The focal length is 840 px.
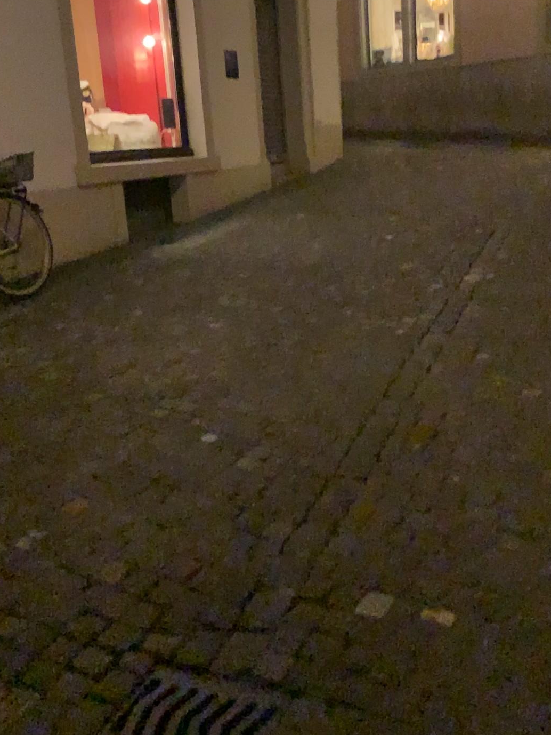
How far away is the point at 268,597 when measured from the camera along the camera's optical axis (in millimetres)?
2457

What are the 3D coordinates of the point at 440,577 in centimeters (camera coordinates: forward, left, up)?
(241, -47, -59)

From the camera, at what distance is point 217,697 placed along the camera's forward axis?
2102 millimetres

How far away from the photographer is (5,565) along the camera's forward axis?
106 inches

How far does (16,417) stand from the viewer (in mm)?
3789

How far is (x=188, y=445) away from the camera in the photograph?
345cm

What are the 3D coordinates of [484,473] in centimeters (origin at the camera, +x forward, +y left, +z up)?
(296, -73, -37)

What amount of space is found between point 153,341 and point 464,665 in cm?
298

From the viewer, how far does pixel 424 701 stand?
197 centimetres

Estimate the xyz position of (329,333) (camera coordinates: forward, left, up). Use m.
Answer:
(4.66, -0.29, 0.19)

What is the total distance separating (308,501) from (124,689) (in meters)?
1.00

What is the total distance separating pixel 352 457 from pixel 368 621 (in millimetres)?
1027

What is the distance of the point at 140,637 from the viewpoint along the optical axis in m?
2.33

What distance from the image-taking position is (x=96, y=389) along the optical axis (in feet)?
13.3

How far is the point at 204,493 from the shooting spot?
3077mm
